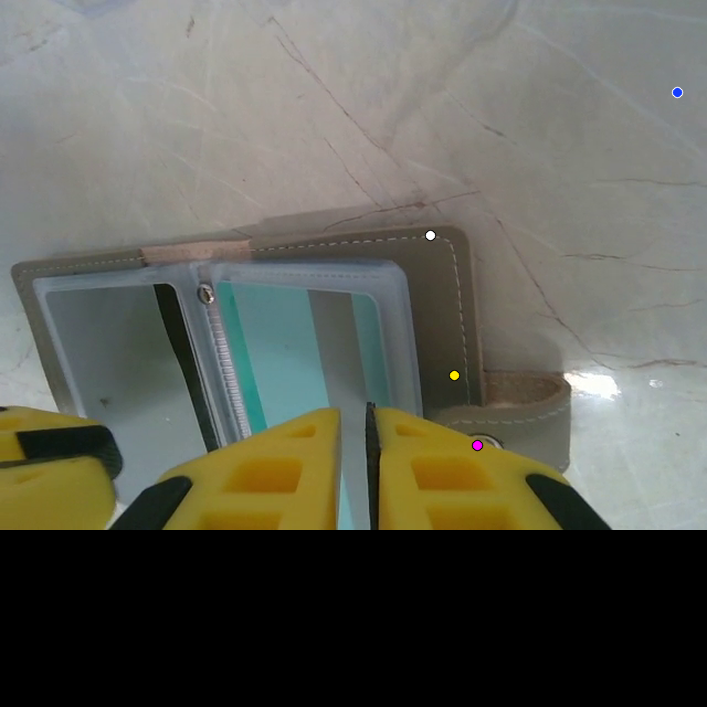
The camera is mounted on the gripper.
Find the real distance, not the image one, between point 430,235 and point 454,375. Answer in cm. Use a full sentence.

The vector from point 430,235 to point 454,375 has a length of 3.6 centimeters.

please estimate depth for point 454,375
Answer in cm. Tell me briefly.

The picture puts point 454,375 at a depth of 11.0 centimeters.

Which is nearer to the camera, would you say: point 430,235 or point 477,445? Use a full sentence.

When point 430,235 and point 477,445 are compared by distance to the camera, the closer is point 477,445.

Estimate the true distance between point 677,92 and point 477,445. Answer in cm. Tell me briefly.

Going straight from point 677,92 to point 477,445 covers 7.7 centimeters.

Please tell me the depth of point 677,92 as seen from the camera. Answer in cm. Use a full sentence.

The estimated depth of point 677,92 from the camera is 8.3 centimeters.

